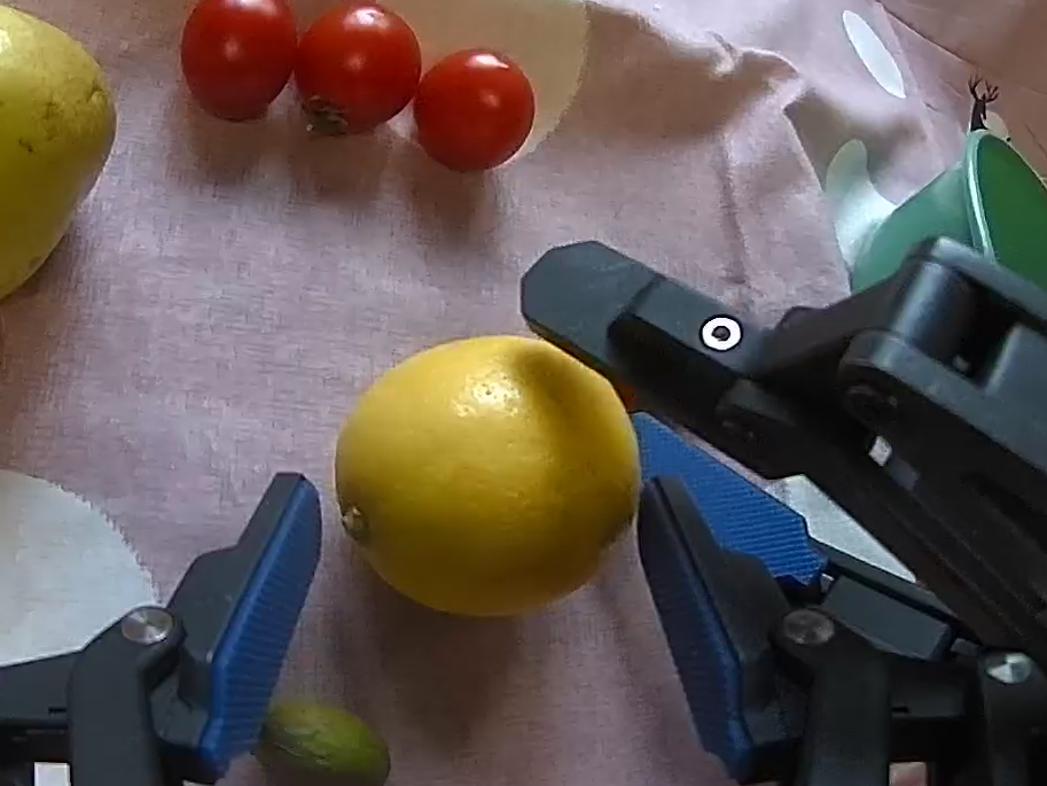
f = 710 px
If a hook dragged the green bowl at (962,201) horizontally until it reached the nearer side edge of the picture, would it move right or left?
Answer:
right
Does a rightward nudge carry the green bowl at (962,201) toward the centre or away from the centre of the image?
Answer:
away from the centre
